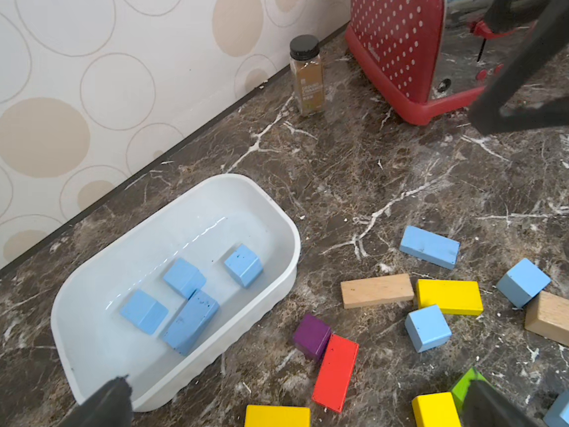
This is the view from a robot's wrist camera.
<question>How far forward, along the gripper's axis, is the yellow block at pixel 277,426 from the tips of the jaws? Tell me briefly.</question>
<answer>About 12.2 centimeters along the axis.</answer>
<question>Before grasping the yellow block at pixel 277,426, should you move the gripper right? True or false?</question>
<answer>false</answer>
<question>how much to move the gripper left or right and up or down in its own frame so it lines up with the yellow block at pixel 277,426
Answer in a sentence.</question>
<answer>Move the gripper 2.0 centimeters left and 21.3 centimeters down.</answer>
